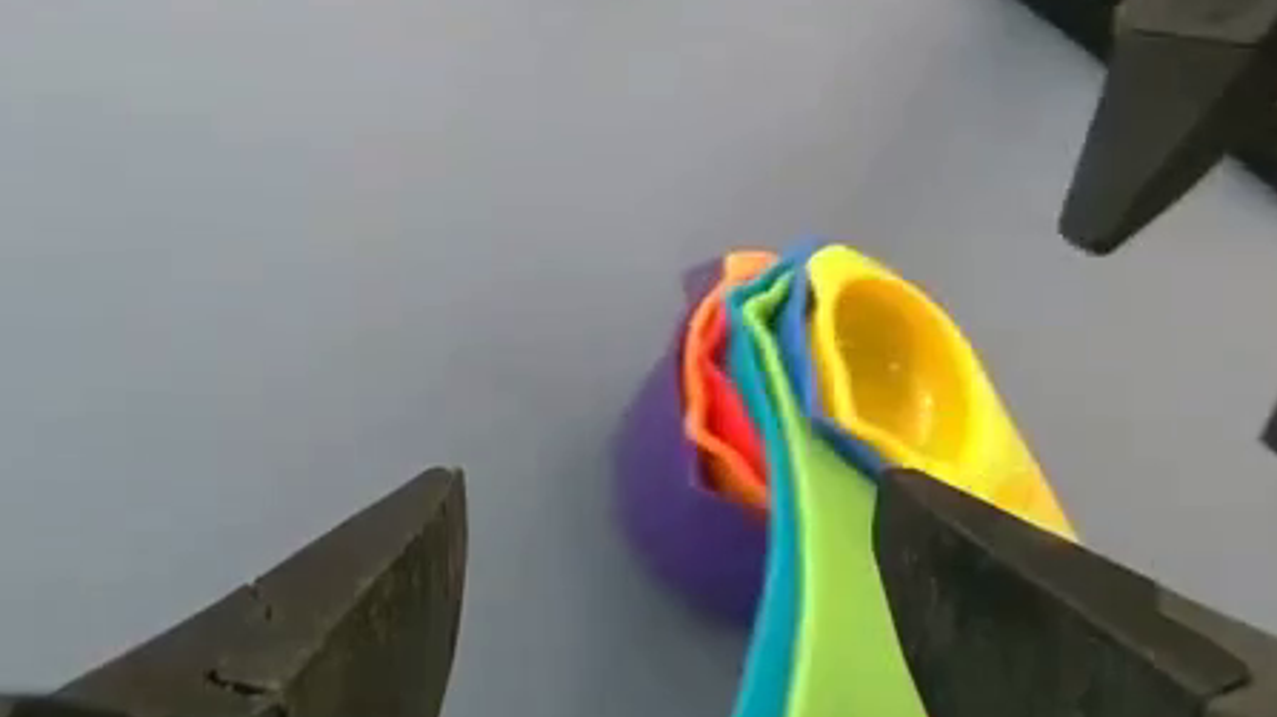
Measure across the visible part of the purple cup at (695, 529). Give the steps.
Physical size ≈ 6.8 cm
Endpoints: (645, 385), (728, 622)
Size in pixels = sqrt((728 - 645)^2 + (622 - 385)^2) = 251 px
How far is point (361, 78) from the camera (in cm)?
31.7
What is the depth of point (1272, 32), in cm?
13.5
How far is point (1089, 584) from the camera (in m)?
0.075
